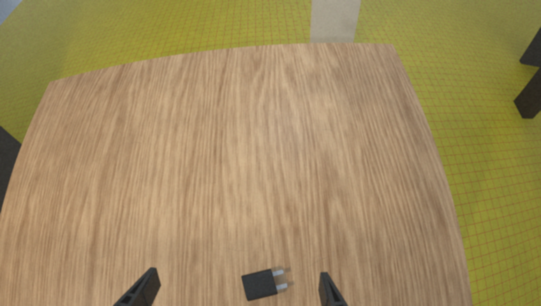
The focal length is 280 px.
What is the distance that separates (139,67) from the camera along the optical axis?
654mm

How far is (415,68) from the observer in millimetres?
1547

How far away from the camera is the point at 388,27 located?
5.775 ft

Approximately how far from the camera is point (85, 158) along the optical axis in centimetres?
52.5

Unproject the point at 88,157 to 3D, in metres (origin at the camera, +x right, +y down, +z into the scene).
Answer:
(-0.399, 0.009, 0.526)

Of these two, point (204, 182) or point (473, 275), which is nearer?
point (204, 182)

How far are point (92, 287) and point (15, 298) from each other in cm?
24.2

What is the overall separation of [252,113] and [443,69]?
1.606 m

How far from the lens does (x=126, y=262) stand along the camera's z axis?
1.363ft

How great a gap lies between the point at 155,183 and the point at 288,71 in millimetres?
372

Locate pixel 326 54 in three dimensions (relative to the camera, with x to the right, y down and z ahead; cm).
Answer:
(13.4, -23.6, 63.3)

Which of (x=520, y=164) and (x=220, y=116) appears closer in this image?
(x=220, y=116)

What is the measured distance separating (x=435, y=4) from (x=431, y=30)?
0.519m

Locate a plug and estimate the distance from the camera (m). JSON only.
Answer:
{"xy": [261, 284], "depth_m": 0.379}

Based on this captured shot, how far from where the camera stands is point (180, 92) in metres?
0.597

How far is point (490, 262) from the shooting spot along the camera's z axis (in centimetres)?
95.3

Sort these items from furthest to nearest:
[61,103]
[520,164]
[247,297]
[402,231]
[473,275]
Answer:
[520,164] > [473,275] > [61,103] > [402,231] > [247,297]

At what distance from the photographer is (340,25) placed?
4.678ft
